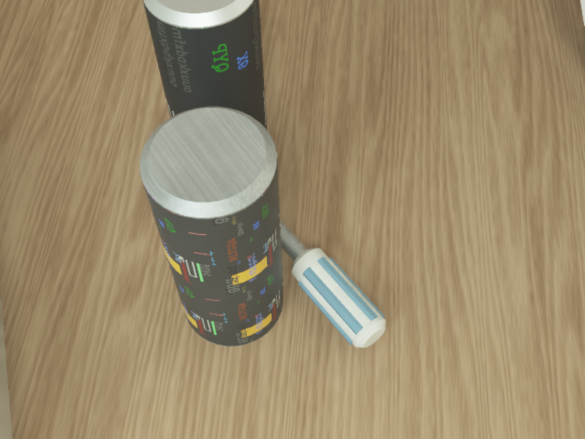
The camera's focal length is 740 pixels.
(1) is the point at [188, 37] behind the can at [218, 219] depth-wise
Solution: yes
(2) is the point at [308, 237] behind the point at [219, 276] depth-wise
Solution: yes
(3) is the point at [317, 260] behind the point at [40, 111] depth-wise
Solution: no
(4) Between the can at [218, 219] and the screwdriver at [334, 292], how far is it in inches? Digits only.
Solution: 4.7
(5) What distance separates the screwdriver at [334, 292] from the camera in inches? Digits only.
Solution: 14.9
